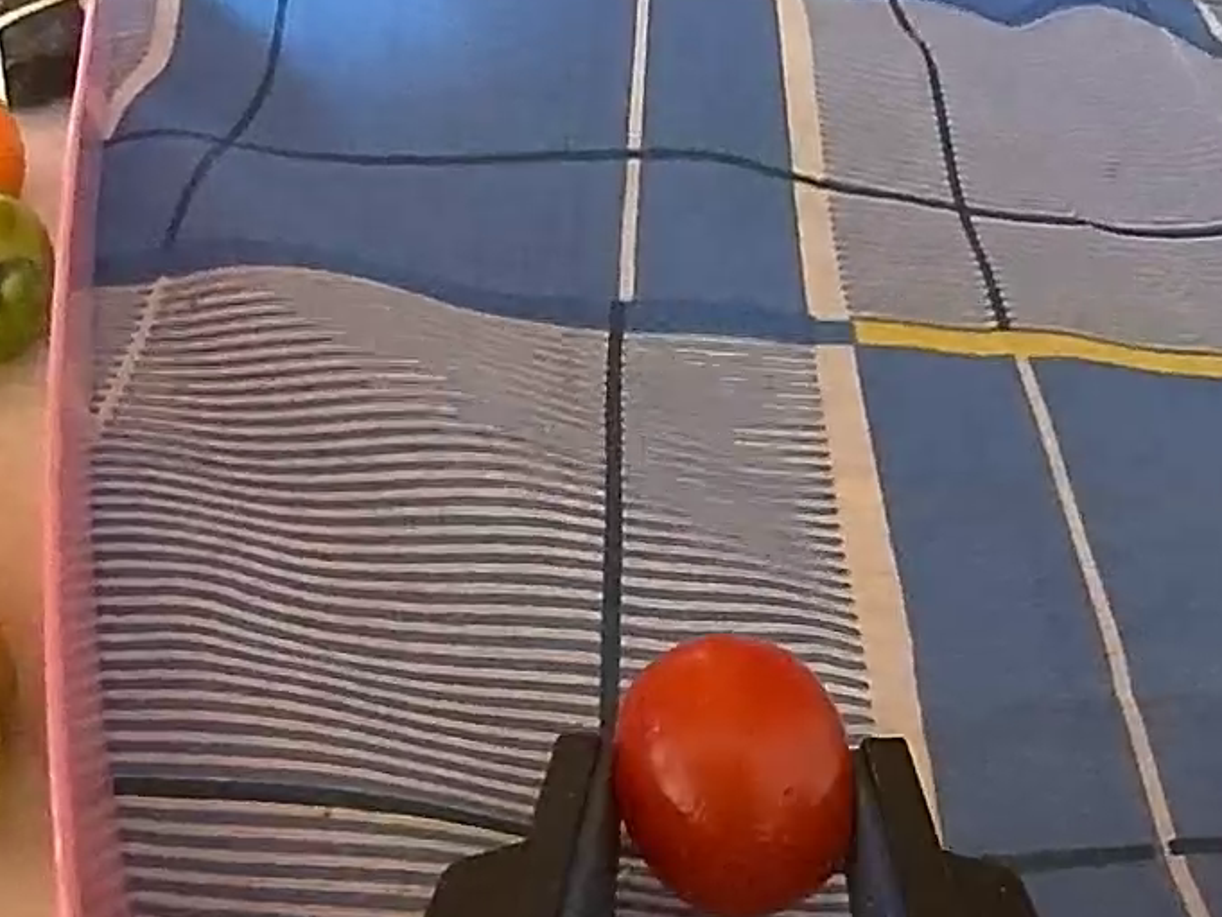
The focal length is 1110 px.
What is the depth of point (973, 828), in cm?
14.2
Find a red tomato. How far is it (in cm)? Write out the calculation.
Position in the image: (731, 776)
Edge pixels: (612, 777), (851, 777)
Span in pixels = 851 - 612 = 239 px
Physical span: about 2.5 cm
Depth = focal length * physical span / span in pixels = 1110 * 2.5 / 239 = 11.6 cm
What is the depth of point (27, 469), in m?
0.157
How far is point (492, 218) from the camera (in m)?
0.220
